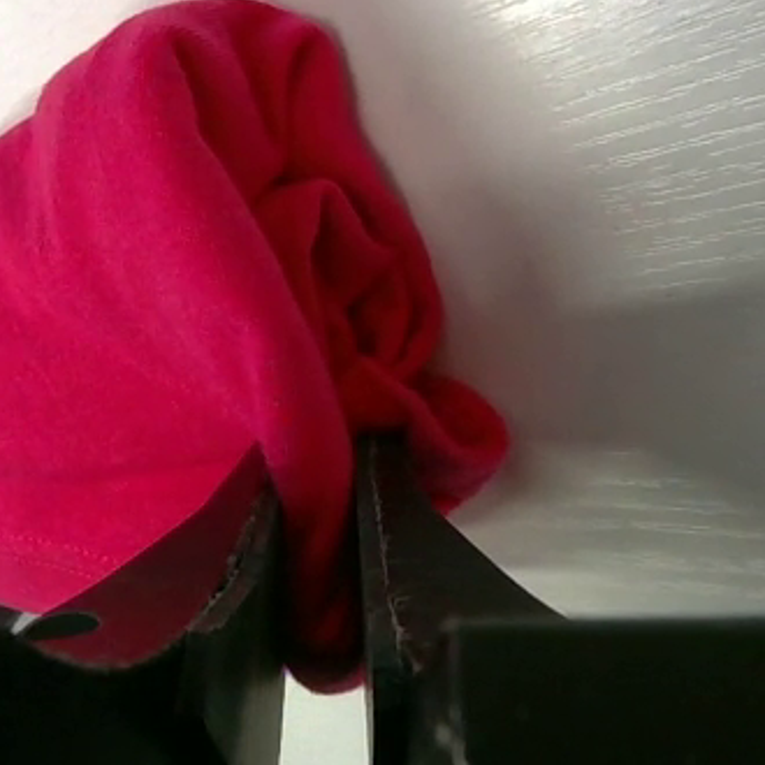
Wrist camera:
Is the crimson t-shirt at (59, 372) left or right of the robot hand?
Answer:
Left
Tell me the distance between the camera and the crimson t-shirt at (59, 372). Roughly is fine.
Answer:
Roughly 15 cm
